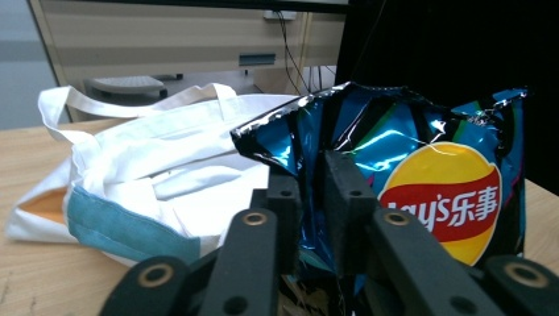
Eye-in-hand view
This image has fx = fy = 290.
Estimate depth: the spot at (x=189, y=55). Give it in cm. 138.6 cm
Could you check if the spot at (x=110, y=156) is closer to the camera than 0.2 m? No
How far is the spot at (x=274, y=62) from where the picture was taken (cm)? 162.0 cm
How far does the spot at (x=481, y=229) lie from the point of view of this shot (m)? 0.136 m
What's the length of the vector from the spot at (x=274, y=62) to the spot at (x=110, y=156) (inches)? 56.8 in
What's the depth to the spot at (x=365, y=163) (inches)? 4.7 in
